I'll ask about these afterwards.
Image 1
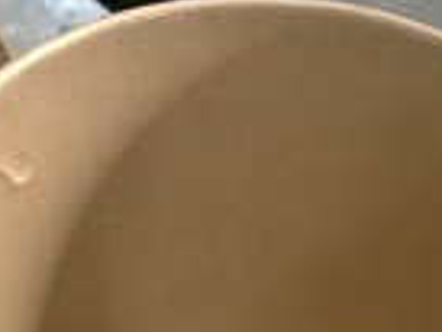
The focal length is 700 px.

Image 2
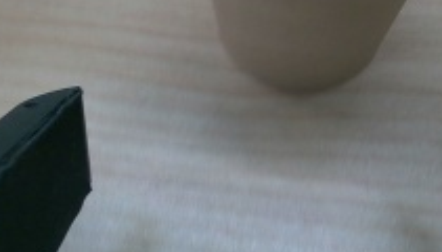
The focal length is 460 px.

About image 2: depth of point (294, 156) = 5.1 inches
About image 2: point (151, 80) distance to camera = 5.6 inches
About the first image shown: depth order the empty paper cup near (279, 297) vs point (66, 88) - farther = the empty paper cup near (279, 297)
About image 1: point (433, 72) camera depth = 3.7 inches
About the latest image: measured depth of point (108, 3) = 6.2 inches
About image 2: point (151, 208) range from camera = 4.9 inches
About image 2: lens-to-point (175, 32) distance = 5.9 inches
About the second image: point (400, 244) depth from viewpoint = 4.6 inches
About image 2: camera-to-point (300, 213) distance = 4.8 inches
